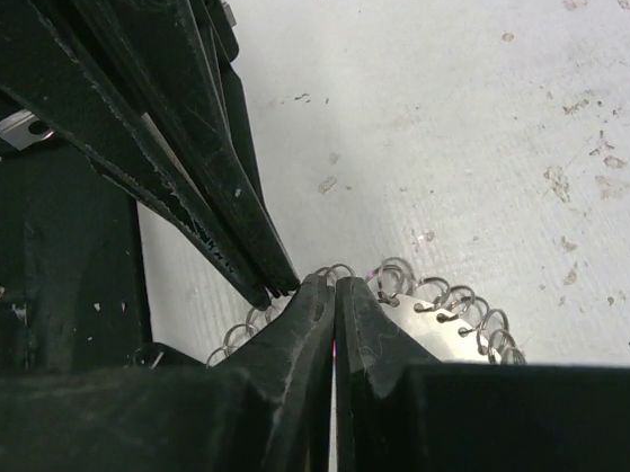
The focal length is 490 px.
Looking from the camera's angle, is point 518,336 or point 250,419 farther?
point 518,336

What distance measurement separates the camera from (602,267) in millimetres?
231

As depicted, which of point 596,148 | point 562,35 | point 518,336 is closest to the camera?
point 518,336

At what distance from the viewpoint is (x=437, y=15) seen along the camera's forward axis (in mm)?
303

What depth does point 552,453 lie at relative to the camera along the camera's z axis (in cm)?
3.0

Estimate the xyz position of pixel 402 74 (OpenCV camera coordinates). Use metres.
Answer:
(0.053, -0.097, 0.290)

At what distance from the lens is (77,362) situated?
257mm

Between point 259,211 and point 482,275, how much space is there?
0.16m

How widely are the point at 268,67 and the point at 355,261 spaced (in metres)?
0.14

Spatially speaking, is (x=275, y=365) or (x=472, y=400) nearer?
(x=472, y=400)

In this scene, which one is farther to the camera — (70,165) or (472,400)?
(70,165)

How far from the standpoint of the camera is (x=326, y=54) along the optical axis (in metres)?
0.30

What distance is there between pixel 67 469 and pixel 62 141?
31.9 centimetres

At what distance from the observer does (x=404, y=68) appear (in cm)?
29.2

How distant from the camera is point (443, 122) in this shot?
27.4cm

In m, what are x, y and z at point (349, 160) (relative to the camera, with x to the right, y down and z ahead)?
(0.020, -0.043, 0.275)

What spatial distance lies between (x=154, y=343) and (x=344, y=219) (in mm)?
116

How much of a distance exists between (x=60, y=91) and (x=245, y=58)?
230 mm

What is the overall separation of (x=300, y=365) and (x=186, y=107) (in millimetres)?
62

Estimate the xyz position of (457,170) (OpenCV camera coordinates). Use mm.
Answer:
(78, -36, 262)

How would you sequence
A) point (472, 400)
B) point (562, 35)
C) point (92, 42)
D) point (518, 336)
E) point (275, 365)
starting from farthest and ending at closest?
point (562, 35), point (518, 336), point (92, 42), point (275, 365), point (472, 400)

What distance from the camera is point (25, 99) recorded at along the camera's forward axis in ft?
0.33

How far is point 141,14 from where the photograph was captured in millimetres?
100
